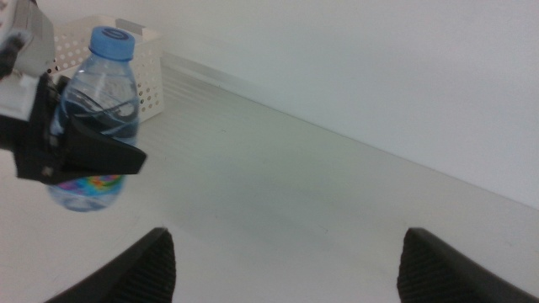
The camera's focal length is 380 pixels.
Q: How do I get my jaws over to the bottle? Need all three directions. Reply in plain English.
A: The hand-frame displacement from the fingertips to the bottle is 133 mm left, 9 mm up and 180 mm forward.
